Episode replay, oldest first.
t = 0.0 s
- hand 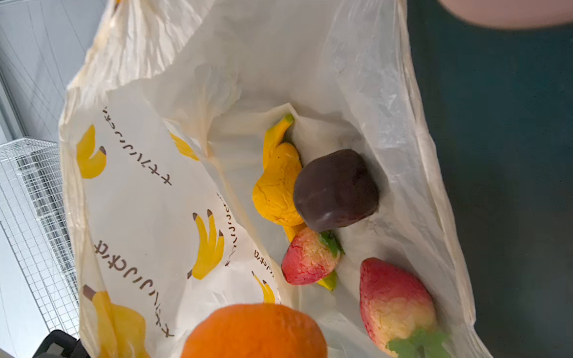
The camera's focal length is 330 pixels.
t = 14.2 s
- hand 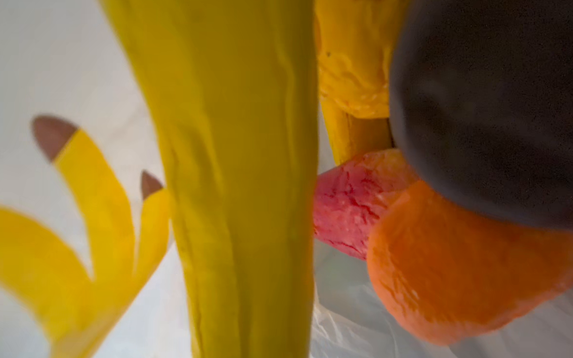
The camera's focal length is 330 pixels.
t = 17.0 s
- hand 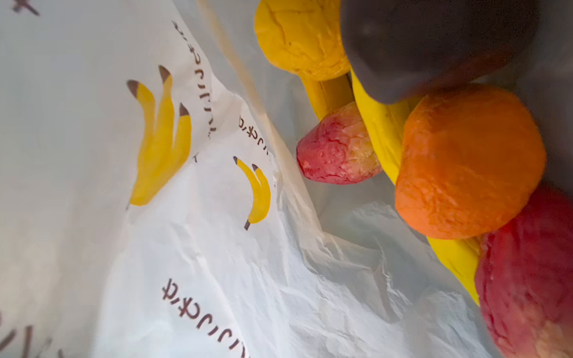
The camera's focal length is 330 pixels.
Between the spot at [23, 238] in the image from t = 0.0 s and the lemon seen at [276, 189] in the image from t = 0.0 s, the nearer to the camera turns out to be the lemon seen at [276, 189] in the image from t = 0.0 s.
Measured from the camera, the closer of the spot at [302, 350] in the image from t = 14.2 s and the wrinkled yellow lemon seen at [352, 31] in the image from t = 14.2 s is the spot at [302, 350] in the image from t = 14.2 s.
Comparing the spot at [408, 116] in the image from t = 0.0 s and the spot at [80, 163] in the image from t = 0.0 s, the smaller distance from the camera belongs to the spot at [80, 163] in the image from t = 0.0 s.
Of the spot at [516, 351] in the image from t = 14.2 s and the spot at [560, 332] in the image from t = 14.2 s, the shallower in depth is the spot at [560, 332] in the image from t = 14.2 s.
